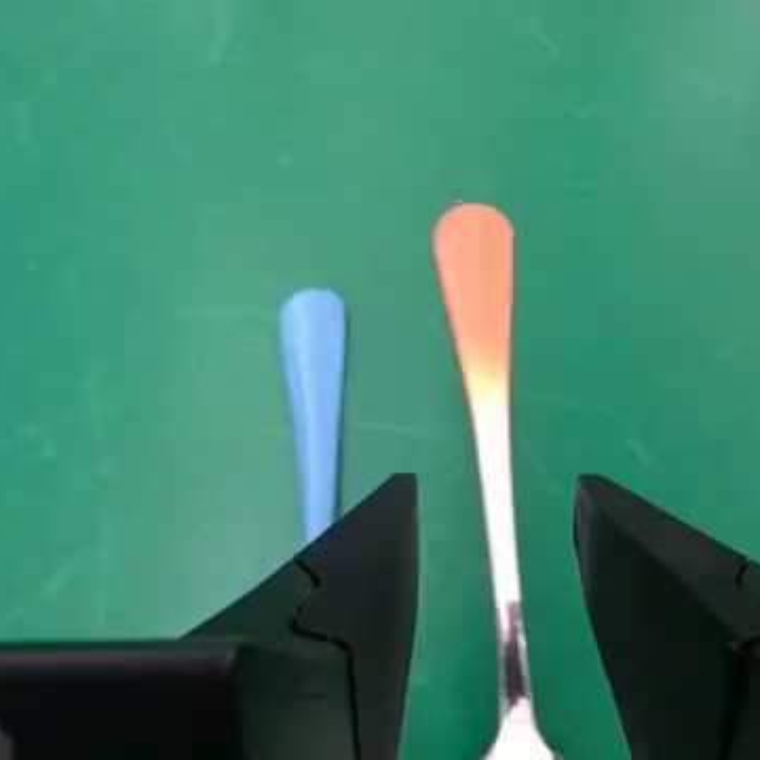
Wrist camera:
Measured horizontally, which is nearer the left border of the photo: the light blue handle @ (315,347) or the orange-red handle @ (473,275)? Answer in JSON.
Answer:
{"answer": "the light blue handle"}
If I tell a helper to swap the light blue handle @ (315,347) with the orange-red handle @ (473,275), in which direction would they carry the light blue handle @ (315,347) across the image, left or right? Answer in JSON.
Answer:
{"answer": "right"}
